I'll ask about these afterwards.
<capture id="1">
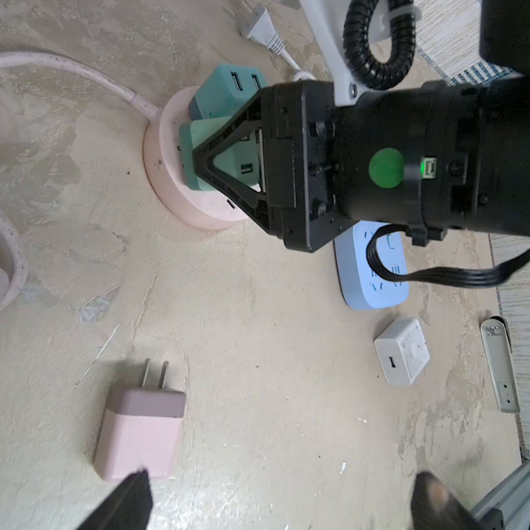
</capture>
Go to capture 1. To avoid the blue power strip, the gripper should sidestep left.
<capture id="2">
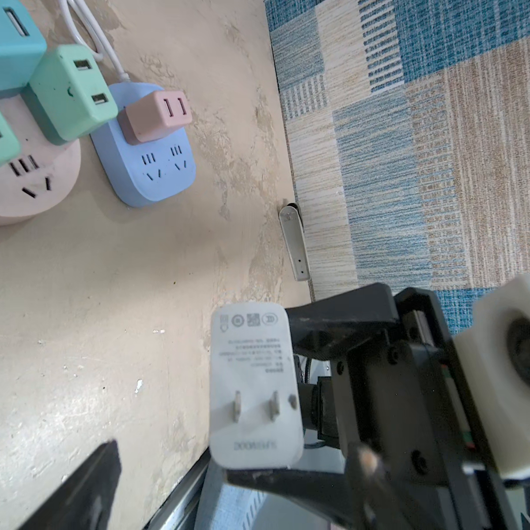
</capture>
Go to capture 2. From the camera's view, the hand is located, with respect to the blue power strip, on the right.
